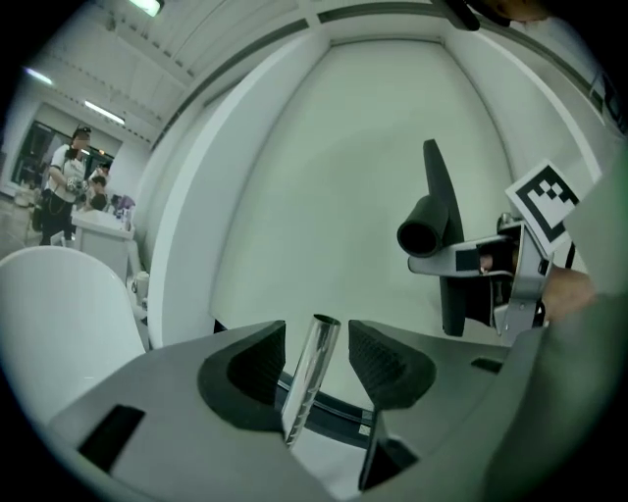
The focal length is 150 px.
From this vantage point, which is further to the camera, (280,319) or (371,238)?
(280,319)

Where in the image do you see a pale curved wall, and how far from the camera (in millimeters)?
[324,176], 347 millimeters

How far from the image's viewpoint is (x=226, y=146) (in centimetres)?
36.8

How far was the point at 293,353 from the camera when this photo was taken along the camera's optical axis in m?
0.290

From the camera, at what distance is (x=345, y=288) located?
28.0cm

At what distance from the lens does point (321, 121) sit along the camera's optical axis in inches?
15.51

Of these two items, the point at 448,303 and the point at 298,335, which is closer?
the point at 448,303

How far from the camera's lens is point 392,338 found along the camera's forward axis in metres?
0.060

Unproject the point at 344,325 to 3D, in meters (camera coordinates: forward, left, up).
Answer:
(0.265, -0.058, -0.148)

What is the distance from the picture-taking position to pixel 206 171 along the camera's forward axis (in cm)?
34.3

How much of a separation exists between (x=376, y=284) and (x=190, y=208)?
498mm

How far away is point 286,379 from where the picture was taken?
274 mm

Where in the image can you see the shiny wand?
[306,397]

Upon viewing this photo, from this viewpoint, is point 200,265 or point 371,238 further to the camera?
point 200,265

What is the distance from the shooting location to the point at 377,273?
264 millimetres

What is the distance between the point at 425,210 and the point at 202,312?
2.013 ft

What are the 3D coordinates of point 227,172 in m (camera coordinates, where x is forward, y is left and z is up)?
(0.399, 0.278, 0.244)

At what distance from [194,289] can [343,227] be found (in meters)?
0.473

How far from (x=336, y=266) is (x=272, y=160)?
1.303ft
